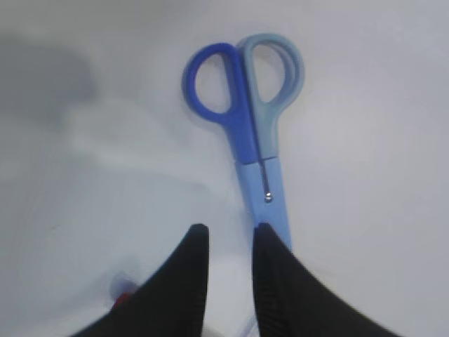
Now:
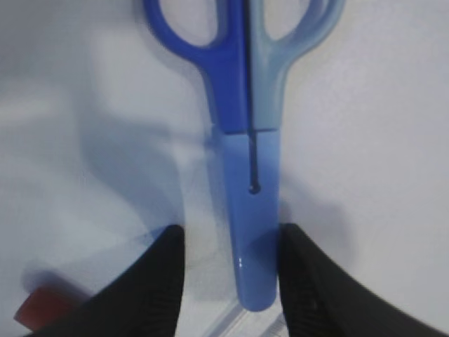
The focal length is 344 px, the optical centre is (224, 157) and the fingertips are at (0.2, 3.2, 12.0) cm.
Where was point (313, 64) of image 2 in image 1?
[293, 115]
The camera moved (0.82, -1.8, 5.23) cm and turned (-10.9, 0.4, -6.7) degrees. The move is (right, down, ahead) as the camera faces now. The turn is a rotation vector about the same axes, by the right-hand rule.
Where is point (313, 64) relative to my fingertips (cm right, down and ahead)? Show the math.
Match in image 1: (293, 115)
Lens distortion: small, but the point shifts too little to triangulate reliably
Depth ≈ 10.1 cm
Right of the camera = (x − centre x) × depth / focal length = (313 − 224) × 10.1 / 344 = 2.6 cm
Down from the camera = (y − centre y) × depth / focal length = (64 − 157) × 10.1 / 344 = -2.7 cm
From the fingertips = (right, down, depth) − fingertips = (2.6, -2.7, 10.1) − (0.2, 3.2, 12.0) = (2.4, -5.9, -1.9) cm
Between the fingers? no
